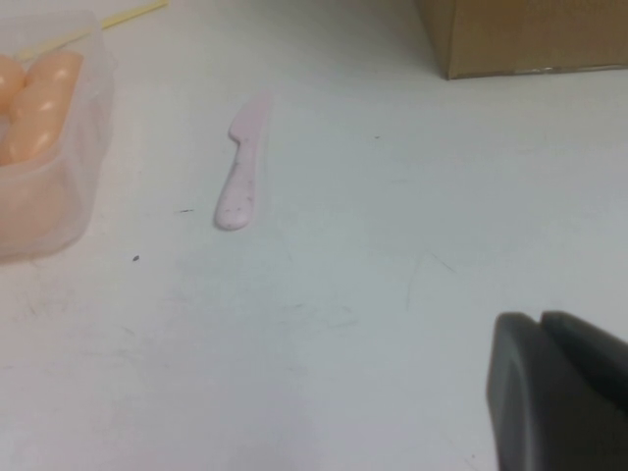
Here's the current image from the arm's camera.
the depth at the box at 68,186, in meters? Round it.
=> About 0.33 m.
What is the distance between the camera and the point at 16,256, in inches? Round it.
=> Depth: 13 in.
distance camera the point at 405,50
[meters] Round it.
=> The depth is 0.48 m.
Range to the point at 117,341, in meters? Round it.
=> It's about 0.29 m away.
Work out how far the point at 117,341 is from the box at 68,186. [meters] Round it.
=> That's roughly 0.10 m.
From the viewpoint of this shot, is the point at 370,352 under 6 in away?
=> no
